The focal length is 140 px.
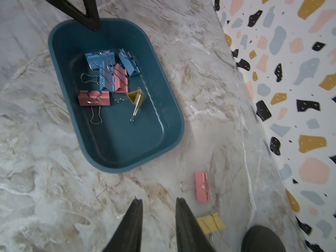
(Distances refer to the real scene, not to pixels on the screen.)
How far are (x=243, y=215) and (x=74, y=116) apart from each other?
370mm

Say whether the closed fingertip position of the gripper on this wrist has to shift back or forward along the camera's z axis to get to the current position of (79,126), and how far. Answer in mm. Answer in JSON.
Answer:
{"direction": "forward", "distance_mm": 96}

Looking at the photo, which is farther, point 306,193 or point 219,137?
point 306,193

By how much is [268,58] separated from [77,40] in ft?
1.561

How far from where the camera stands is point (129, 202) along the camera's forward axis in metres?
0.238

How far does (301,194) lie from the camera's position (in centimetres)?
38.6

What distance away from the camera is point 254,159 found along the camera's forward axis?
0.375m

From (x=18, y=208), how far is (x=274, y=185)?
51.3cm

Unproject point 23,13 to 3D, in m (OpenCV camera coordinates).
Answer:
(-0.282, -0.204, 0.255)

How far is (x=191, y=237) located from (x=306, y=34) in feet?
1.559

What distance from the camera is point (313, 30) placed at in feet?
1.084

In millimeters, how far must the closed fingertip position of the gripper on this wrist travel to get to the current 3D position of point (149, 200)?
175

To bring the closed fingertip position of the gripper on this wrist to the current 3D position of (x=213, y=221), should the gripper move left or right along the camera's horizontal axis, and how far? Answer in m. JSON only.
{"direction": "right", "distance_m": 0.090}

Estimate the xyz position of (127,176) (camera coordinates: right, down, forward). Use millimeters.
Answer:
(-73, 83, 248)

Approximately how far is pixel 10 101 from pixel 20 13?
176 mm

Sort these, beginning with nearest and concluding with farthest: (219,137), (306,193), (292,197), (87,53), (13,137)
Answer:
(13,137) → (87,53) → (219,137) → (306,193) → (292,197)

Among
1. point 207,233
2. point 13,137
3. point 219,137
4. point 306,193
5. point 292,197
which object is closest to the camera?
point 13,137

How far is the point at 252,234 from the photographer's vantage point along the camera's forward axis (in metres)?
0.298

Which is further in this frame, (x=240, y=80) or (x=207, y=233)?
(x=240, y=80)

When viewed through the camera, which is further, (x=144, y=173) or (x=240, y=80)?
(x=240, y=80)

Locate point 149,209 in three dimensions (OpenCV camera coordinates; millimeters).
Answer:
(-33, 136, 247)

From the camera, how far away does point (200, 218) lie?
271 millimetres

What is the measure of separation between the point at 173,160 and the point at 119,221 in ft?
0.446

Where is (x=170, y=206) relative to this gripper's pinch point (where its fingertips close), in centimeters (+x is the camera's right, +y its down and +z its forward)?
(0.9, 8.9, 16.7)

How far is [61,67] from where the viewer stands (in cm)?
21.2

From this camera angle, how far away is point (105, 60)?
271 mm

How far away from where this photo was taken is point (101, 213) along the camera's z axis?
0.218 metres
